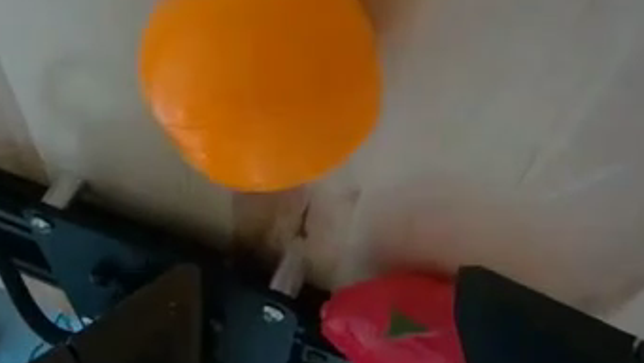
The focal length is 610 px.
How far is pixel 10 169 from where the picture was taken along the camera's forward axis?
282 millimetres

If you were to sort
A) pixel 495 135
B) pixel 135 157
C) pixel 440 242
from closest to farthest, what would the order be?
1. pixel 495 135
2. pixel 440 242
3. pixel 135 157

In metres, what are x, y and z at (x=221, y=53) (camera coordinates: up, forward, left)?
(0.025, 0.118, 0.020)

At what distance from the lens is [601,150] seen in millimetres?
163

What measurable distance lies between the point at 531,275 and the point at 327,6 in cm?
13.1

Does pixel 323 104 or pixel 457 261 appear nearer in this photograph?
pixel 323 104

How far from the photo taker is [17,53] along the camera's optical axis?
0.210 metres

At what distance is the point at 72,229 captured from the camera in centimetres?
25.2

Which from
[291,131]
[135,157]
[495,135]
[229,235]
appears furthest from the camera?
[229,235]

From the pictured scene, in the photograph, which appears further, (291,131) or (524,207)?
(524,207)

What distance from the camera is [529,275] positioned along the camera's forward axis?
21.4 centimetres

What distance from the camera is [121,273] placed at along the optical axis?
26.8 cm

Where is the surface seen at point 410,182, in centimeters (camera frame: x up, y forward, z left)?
(0.0, 19.7, -2.8)

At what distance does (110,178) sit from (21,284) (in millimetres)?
110

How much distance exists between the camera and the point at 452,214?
0.662 feet

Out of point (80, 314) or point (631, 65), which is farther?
point (80, 314)

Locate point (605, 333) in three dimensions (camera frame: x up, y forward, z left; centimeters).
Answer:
(-1.9, 8.0, -3.6)

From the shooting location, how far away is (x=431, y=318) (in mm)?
209

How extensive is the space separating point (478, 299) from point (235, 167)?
0.191 ft

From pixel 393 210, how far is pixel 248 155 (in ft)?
0.307

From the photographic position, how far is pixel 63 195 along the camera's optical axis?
261 millimetres

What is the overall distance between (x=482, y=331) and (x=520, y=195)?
96 mm
